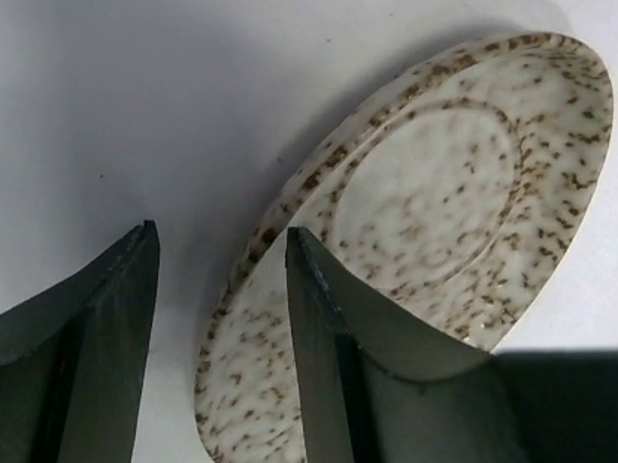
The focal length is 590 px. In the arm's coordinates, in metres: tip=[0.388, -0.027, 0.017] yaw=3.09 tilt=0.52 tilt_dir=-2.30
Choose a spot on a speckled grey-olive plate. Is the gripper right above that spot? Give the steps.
Speckled grey-olive plate: pixel (448, 191)
Going straight down, the gripper lands at: (211, 221)
Offset right in the picture ≈ 0.069 m
Offset up in the picture ≈ 0.001 m
Picture right, in the arm's axes = (cos(yaw), sin(yaw)) = (cos(3.09), sin(3.09)) = (-0.999, 0.052)
Picture up, in the arm's axes = (-sin(yaw), cos(yaw)) = (-0.052, -0.999)
Move = offset right * picture right + offset up * picture up = 0.069 * (-0.999, 0.052) + 0.001 * (-0.052, -0.999) = (-0.069, 0.003) m
New position = tip + move = (0.388, -0.027) + (-0.069, 0.003) = (0.319, -0.024) m
Distance to move = sqrt((-0.069)^2 + 0.003^2) = 0.069 m
Lined up (within 0.02 m)? 0.069 >= 0.02, so no
